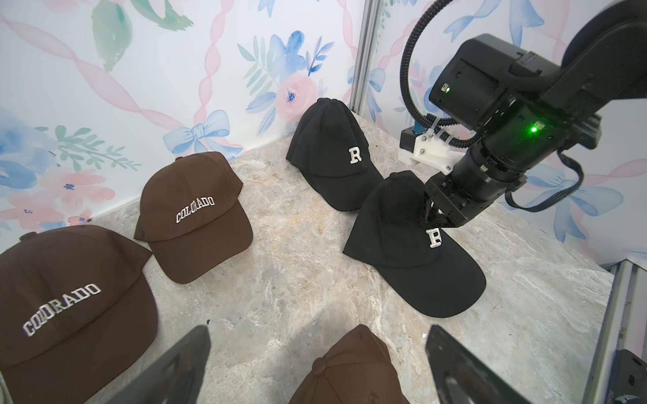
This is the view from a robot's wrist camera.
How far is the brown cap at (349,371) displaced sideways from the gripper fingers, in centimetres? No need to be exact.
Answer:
Right: 3 cm.
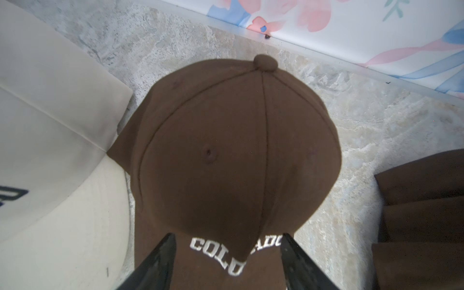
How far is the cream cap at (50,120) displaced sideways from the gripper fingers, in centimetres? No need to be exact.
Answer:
Left: 11 cm.
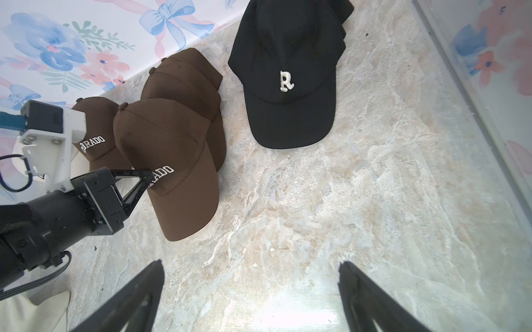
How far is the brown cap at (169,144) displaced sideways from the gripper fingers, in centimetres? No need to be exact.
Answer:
Left: 13 cm.
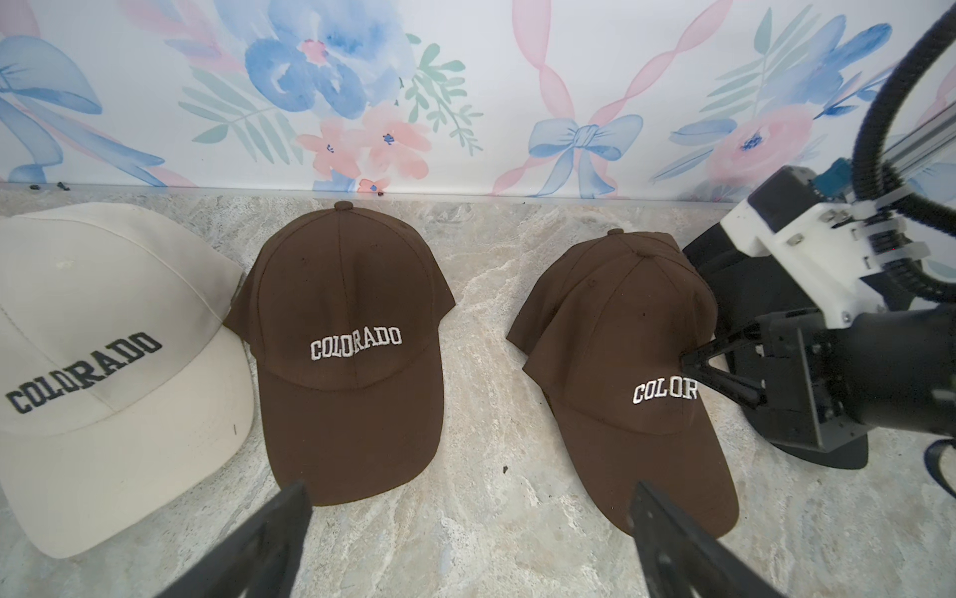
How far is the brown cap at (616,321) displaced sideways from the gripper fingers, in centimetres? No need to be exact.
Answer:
Right: 12 cm.
